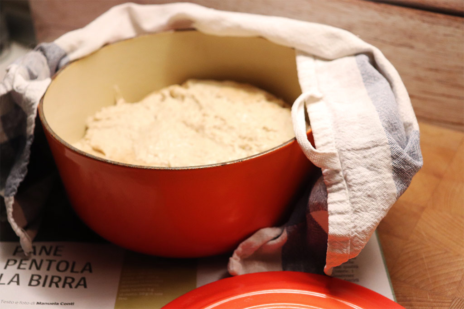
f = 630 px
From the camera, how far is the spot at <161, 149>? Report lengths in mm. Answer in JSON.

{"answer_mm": 576}

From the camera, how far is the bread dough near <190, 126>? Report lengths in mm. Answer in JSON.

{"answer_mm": 611}

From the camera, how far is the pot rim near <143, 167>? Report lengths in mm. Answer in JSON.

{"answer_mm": 484}

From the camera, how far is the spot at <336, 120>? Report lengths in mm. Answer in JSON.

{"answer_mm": 517}

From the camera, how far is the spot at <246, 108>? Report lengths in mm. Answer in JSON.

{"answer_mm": 627}

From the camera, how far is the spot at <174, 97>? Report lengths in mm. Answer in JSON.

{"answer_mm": 657}

